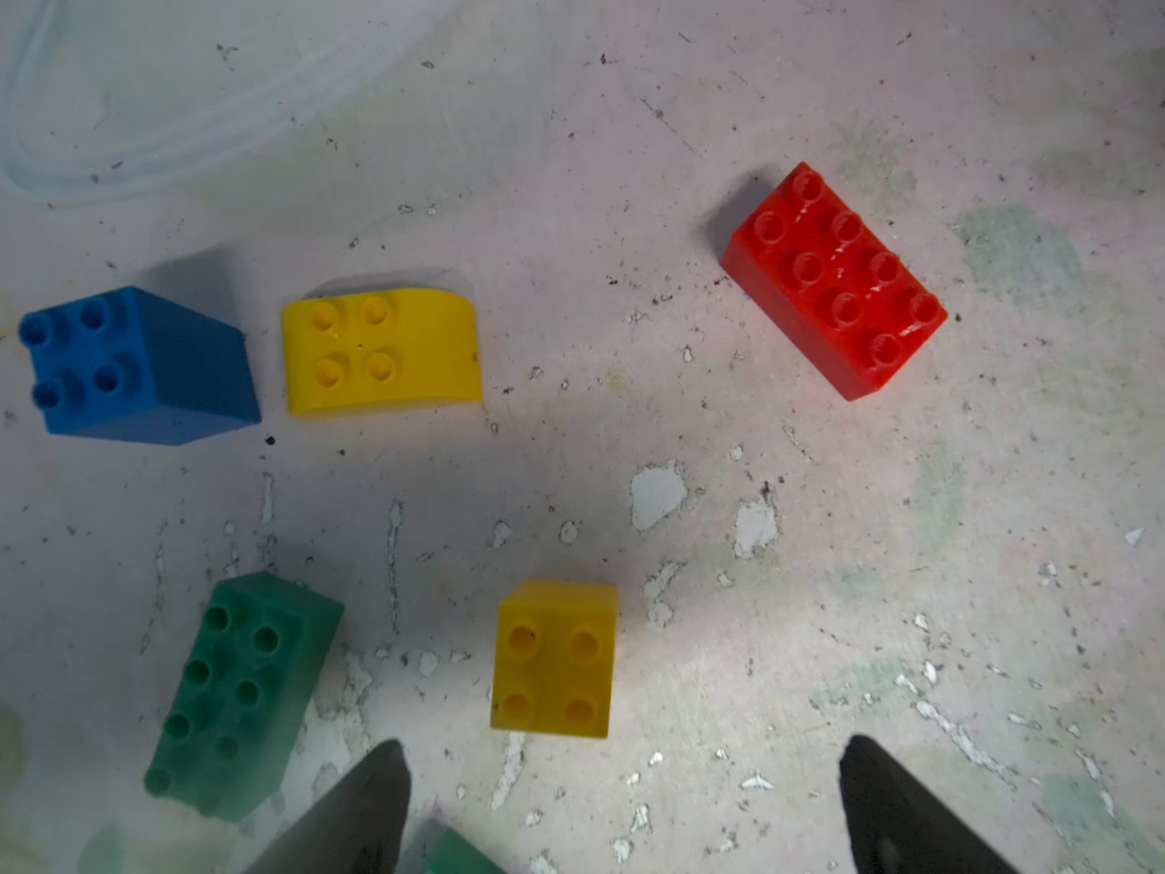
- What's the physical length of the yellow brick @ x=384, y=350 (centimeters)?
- I'd put the yellow brick @ x=384, y=350 at 6.0 cm.
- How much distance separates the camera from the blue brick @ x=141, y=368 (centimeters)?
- It's about 13.8 cm away.
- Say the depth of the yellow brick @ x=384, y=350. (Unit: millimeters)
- The camera is 154 mm from the yellow brick @ x=384, y=350.
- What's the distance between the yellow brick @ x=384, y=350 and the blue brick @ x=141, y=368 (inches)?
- Just about 2.5 in.
